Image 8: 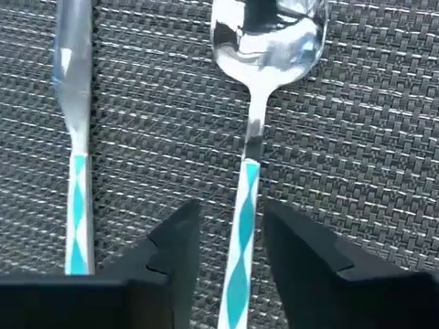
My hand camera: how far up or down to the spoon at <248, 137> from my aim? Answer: 0.022 m up
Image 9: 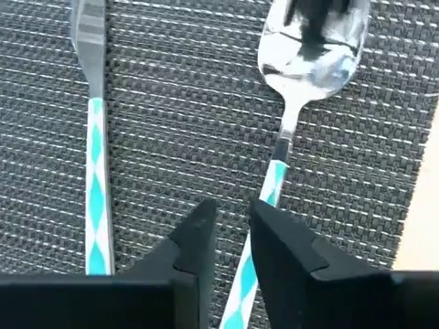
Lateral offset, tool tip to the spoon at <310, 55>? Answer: 0.036 m to the right
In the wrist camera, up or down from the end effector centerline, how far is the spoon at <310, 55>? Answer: 0.055 m up
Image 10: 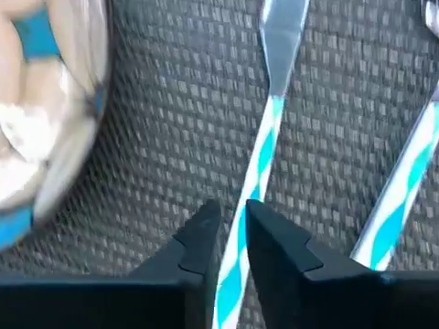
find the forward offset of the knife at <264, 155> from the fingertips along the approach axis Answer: ~0.032 m
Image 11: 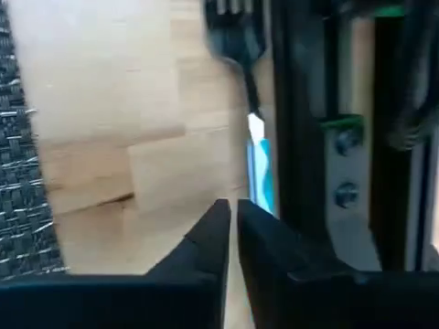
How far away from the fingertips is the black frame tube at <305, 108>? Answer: ~0.044 m
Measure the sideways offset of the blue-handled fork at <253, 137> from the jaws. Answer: 0.005 m to the right
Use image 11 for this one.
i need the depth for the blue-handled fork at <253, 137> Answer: ~0.115 m
